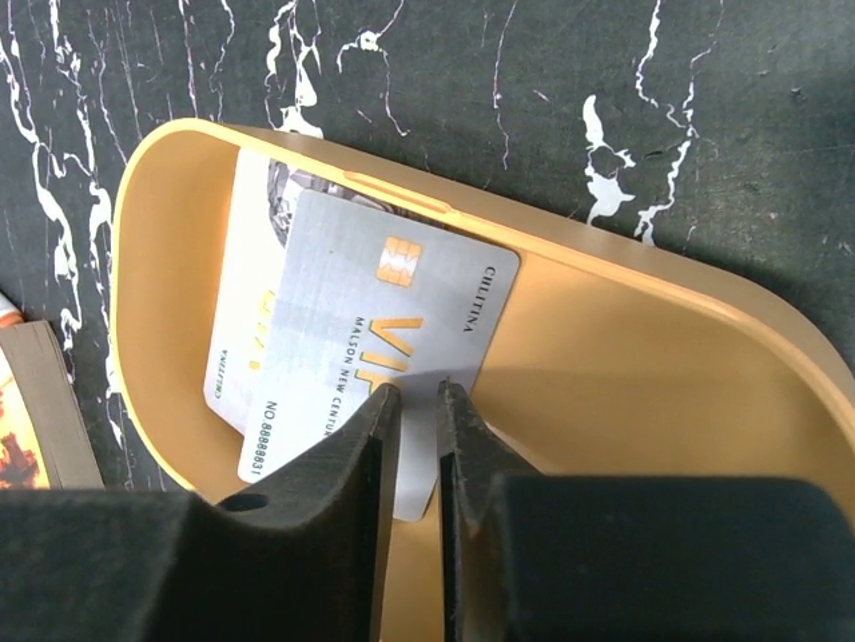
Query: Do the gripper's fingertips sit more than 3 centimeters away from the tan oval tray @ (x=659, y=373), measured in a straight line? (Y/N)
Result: Y.
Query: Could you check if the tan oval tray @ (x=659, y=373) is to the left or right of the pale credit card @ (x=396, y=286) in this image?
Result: right
